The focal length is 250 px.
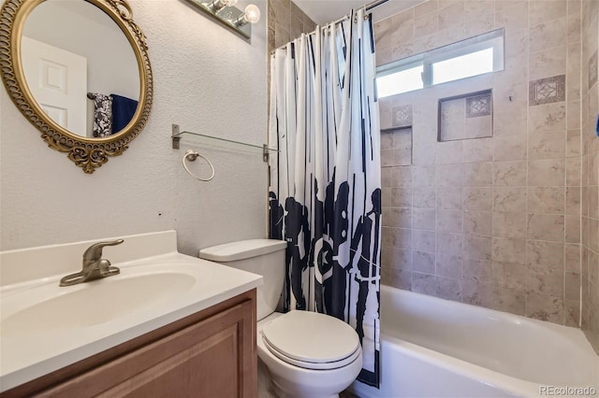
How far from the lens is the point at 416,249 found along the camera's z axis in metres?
1.89

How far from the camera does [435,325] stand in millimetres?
1719

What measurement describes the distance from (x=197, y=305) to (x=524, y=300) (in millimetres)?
1873

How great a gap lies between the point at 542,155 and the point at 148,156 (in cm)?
208

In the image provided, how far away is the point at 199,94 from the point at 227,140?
254 millimetres

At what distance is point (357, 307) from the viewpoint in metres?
1.31

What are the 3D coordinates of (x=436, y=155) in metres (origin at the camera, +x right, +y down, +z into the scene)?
(0.97, -0.31, 1.80)

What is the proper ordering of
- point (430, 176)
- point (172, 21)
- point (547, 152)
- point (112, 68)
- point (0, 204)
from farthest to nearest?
point (430, 176) > point (547, 152) > point (172, 21) > point (112, 68) > point (0, 204)

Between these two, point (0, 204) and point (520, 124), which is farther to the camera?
point (520, 124)

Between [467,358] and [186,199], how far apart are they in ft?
6.20

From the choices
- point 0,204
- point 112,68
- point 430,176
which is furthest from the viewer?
point 430,176

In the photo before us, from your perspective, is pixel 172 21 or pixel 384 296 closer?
pixel 172 21

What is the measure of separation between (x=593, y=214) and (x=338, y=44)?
1.49 metres

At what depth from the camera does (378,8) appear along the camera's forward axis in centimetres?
191

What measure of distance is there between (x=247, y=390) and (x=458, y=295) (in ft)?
5.18

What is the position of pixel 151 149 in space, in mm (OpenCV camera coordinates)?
(-633, -210, 1083)

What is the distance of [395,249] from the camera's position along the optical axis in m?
1.98

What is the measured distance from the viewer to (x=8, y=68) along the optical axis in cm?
76

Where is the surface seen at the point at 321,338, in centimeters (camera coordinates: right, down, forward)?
(10, 62, 113)

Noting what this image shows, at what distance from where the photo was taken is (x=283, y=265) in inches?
57.6

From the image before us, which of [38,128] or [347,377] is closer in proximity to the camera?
[38,128]

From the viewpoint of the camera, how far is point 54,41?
859 millimetres

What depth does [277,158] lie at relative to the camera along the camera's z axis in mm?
1617
